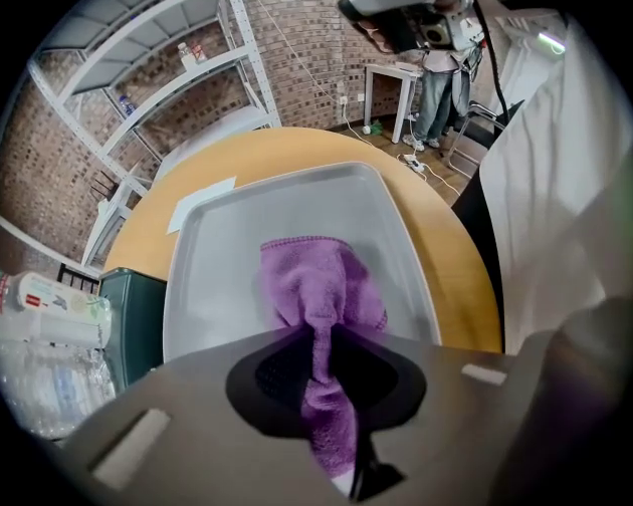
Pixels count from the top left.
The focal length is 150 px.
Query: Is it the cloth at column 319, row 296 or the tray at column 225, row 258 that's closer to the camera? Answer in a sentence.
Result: Of the tray at column 225, row 258 and the cloth at column 319, row 296, the one nearer the lens is the cloth.
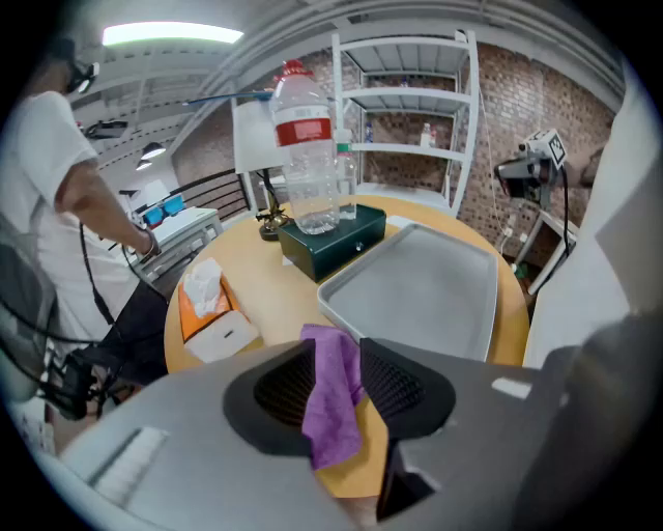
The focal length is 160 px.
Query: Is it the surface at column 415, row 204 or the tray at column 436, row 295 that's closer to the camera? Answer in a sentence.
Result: Of the tray at column 436, row 295 and the surface at column 415, row 204, the one nearer the lens is the tray at column 436, row 295.
